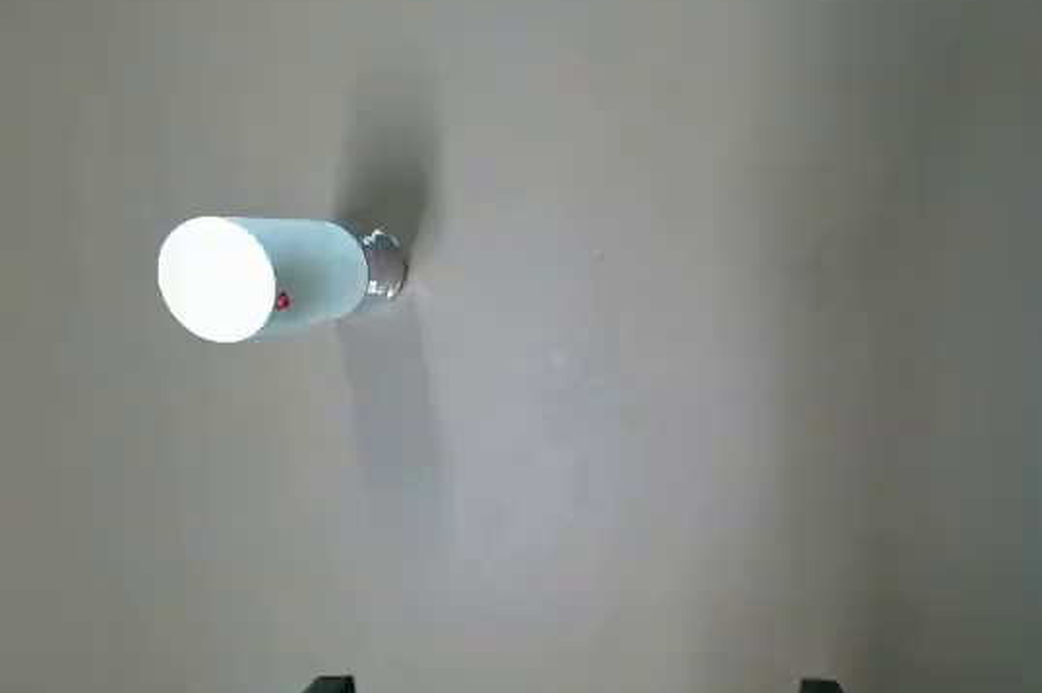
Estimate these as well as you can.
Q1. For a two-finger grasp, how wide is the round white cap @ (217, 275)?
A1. roughly 54 mm

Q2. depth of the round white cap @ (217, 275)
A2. roughly 351 mm

